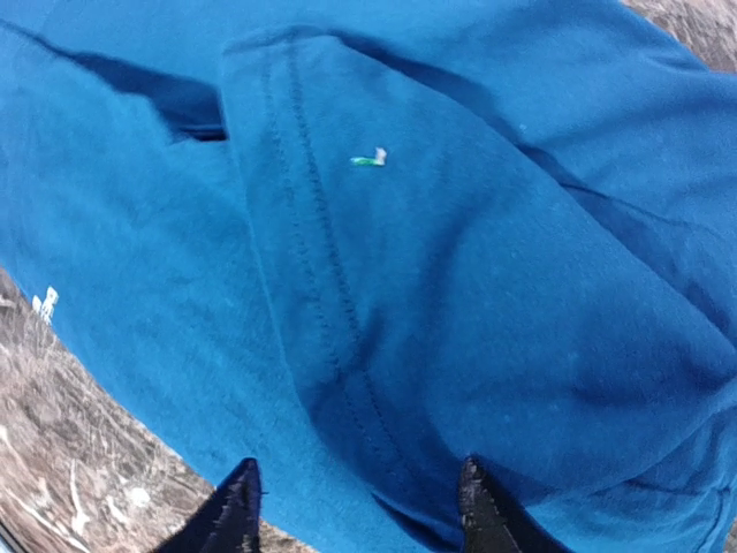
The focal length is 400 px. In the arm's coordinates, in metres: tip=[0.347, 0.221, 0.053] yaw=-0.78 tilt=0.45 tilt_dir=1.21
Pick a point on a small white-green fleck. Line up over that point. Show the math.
Small white-green fleck: pixel (379, 159)
Going straight down, the gripper lands at: (364, 464)
Gap right in the image ≈ 0.005 m
Gap up in the image ≈ 0.082 m
Image right, in the arm's axes = (cos(yaw), sin(yaw)) = (cos(-0.78), sin(-0.78)) = (0.711, -0.703)
Image up, in the arm's axes = (-sin(yaw), cos(yaw)) = (0.703, 0.711)
Move = gap right × image right + gap up × image up = 0.005 × (0.711, -0.703) + 0.082 × (0.703, 0.711) = (0.061, 0.055) m
New position = tip + move = (0.347, 0.221) + (0.061, 0.055) = (0.408, 0.276) m
Length of the move = √(0.061² + 0.055²) = 0.082 m
Lined up already (within 0.02 m)? 0.082 ≥ 0.02, so no
